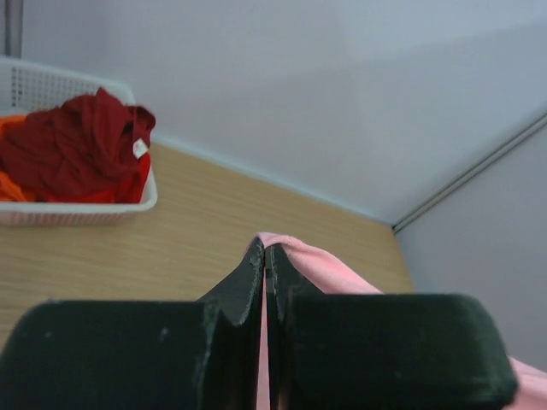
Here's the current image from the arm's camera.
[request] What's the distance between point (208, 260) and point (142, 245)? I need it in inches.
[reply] 5.4 inches.
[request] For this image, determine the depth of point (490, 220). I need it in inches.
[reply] 37.6 inches.
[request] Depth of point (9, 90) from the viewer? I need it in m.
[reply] 0.633 metres.
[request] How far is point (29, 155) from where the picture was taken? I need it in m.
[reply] 0.523 metres.
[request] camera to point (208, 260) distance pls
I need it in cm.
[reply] 70.7 centimetres.
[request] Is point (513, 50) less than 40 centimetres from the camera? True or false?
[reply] False.
